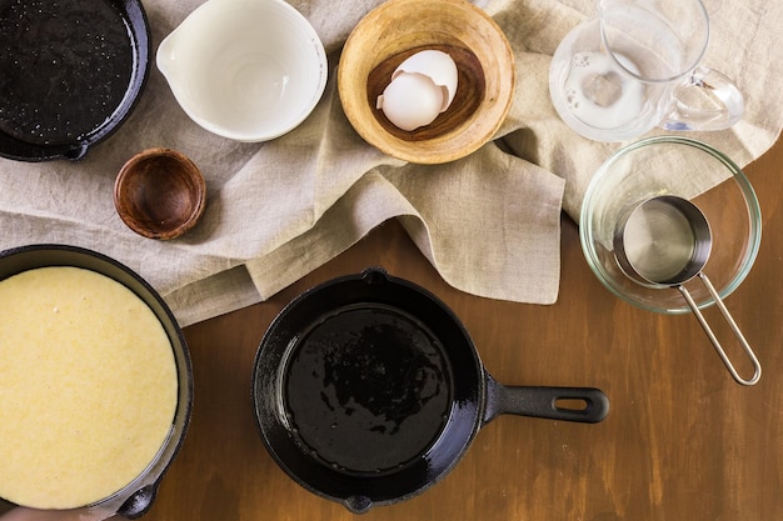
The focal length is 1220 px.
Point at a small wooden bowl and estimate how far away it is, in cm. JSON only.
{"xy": [160, 194], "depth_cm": 85.9}
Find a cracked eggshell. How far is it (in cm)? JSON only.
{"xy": [433, 70], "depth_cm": 84.8}
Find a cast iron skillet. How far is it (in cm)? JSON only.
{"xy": [382, 391], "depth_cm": 88.0}
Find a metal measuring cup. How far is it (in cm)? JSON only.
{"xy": [674, 260], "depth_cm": 86.5}
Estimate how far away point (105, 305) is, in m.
0.819
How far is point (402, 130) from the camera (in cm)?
86.7
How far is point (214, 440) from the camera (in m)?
0.861
